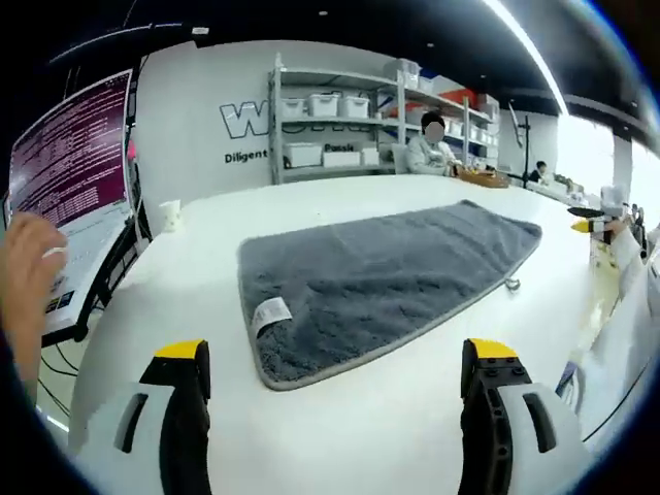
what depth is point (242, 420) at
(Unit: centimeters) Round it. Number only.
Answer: 12
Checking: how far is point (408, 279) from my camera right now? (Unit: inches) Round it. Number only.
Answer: 11
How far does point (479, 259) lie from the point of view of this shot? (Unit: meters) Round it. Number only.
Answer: 0.32
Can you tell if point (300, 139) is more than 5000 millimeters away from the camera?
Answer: no
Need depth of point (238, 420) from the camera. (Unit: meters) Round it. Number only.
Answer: 0.12
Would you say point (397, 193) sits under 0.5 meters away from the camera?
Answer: no
